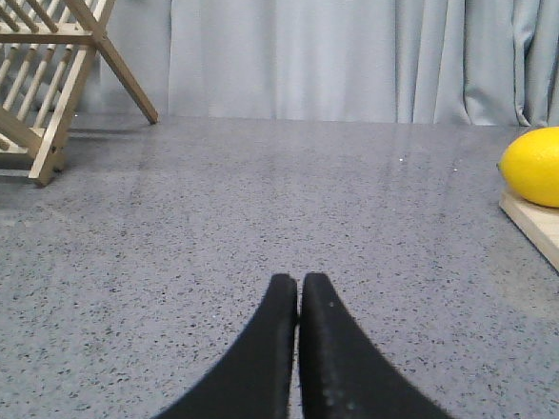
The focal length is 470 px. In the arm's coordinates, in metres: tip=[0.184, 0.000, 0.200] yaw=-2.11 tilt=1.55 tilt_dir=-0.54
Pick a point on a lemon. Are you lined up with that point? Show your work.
Lemon: at (555, 165)
Where the gripper would land if it went straight down: below the image
Offset right in the image ≈ 0.199 m
Offset up in the image ≈ 0.244 m
Image right, in the arm's axes = (cos(yaw), sin(yaw)) = (cos(-2.11), sin(-2.11)) = (-0.513, -0.858)
Image up, in the arm's axes = (-sin(yaw), cos(yaw)) = (0.858, -0.513)
Move = offset right * image right + offset up * image up = 0.199 * (-0.513, -0.858) + 0.244 * (0.858, -0.513) = (0.107, -0.296) m
Goal = tip + move = (0.184, 0.000) + (0.107, -0.296) = (0.291, -0.296) m
Distance to move = sqrt(0.107^2 + (-0.296)^2) = 0.315 m
Lined up (within 0.02 m)? 0.315 >= 0.02, so no
